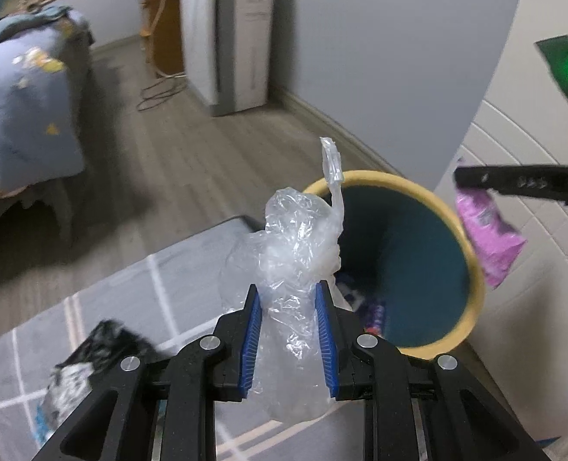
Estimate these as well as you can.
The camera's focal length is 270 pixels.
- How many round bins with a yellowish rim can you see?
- Just one
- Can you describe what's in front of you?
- My black and blue gripper is holding a crumpled clear plastic bag near a round bin with a yellowish rim, with a black crumpled bag lying to the left and another dark gripper holding something pink on the right.
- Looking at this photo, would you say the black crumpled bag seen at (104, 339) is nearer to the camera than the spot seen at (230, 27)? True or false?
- true
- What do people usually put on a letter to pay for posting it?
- A postage stamp
